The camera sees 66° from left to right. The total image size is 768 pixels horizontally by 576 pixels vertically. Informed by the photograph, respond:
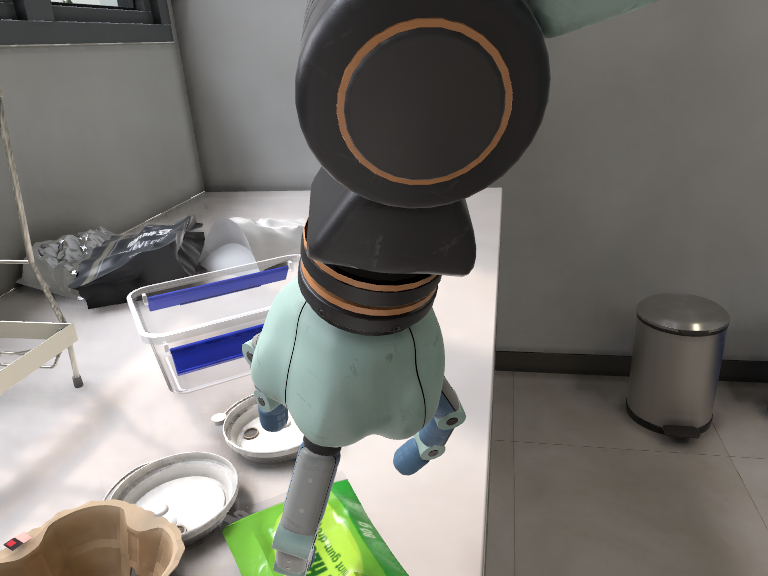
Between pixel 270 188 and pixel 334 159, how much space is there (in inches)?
51.25

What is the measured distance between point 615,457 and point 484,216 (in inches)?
38.71

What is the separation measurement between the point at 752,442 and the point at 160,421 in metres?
1.776

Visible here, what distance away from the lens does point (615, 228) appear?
1.916 metres

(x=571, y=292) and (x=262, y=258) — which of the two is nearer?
(x=262, y=258)

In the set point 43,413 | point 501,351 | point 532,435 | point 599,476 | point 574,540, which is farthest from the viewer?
point 501,351

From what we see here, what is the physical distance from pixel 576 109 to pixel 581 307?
2.177ft

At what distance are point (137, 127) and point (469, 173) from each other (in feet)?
3.885

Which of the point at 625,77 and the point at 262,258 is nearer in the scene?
the point at 262,258

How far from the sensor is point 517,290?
2.063 meters

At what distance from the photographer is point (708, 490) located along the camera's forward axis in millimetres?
1565

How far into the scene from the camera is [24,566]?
349 millimetres

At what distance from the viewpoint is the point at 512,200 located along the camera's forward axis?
6.383ft

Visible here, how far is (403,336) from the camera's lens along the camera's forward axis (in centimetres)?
24.6

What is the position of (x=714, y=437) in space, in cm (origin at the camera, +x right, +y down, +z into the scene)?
(98.5, 44.5, 176.3)

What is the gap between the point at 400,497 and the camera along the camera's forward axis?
1.448 feet

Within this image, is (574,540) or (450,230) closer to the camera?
(450,230)

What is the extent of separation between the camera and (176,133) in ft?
4.399

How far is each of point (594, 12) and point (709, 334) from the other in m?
1.723

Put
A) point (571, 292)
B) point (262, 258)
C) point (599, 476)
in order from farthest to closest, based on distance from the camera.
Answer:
point (571, 292) → point (599, 476) → point (262, 258)

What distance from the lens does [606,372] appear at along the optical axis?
2.107 meters

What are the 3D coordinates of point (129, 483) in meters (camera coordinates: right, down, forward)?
(-0.196, 0.150, 0.455)

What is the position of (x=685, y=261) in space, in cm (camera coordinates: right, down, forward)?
(97.5, -8.6, 191.4)
